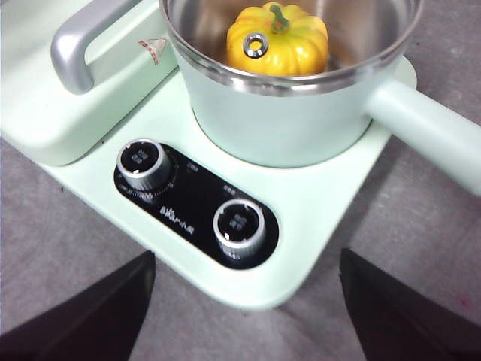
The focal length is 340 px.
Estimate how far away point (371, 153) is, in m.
0.26
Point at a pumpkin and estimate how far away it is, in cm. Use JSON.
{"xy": [289, 45], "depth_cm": 24.3}
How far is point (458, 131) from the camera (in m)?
0.18
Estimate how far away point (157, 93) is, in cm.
29.3
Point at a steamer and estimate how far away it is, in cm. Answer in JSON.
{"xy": [278, 124], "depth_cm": 20.6}
